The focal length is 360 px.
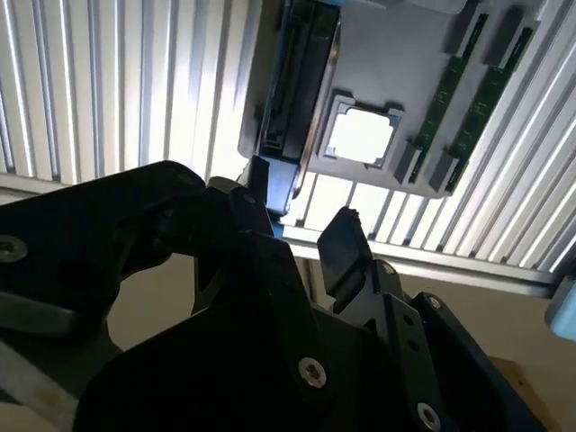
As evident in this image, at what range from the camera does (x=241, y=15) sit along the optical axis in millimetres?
274

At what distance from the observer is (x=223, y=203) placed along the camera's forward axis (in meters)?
0.105

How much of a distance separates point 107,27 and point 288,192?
221 millimetres

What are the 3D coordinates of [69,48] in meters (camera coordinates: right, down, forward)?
(-0.176, -0.137, 0.283)

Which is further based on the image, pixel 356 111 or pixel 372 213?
pixel 372 213

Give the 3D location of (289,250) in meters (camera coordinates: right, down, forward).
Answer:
(0.000, 0.008, 0.091)

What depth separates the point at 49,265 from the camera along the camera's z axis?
0.063m

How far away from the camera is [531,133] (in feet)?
1.075

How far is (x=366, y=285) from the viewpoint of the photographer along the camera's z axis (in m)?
0.111

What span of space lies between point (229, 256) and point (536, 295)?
0.470 meters

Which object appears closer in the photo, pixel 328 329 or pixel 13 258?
pixel 13 258

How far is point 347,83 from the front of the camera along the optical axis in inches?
11.54

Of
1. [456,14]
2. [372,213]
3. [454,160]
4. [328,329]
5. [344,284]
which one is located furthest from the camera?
[372,213]

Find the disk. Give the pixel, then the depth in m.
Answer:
[293, 89], 0.156 m

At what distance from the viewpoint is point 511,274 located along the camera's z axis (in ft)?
1.348

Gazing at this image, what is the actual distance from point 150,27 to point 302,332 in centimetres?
29.1

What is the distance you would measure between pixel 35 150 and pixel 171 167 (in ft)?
0.982

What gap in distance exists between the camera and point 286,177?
17.1 cm

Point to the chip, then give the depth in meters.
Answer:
(364, 136), 0.303 meters
